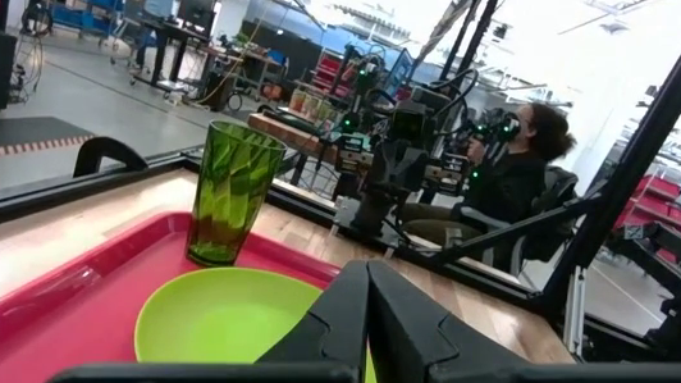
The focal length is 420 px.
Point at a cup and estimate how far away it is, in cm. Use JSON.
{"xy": [242, 159], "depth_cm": 43.4}
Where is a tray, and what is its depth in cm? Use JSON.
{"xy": [60, 325], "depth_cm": 32.0}
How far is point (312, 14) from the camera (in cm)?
549.9
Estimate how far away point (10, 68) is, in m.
3.028
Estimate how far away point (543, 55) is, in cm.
501.8
